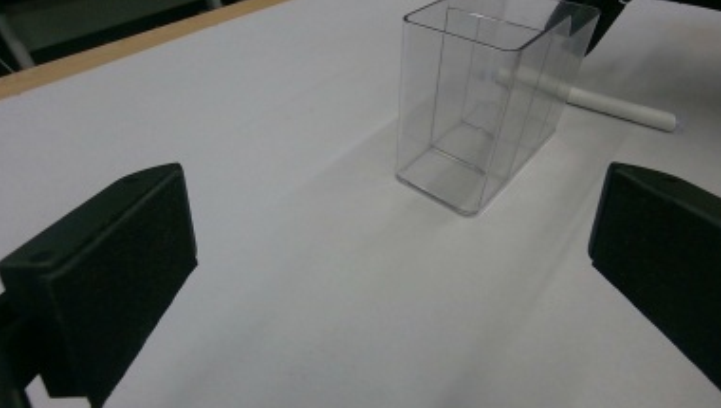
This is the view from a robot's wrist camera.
| pixel (238, 395) distance from lens (mm) | 172 |
| line length the organizer located at (482, 101) to pixel (556, 253) (mm) | 94 |
| estimated 3D distance, pixel (463, 84) to pixel (226, 340) (mm) | 164 |
| the organizer located at (482, 101) distance from lens (mm) | 196 |
| depth to pixel (389, 90) (mm) | 357 |
| pixel (556, 253) depth estimate (mm) | 223 |
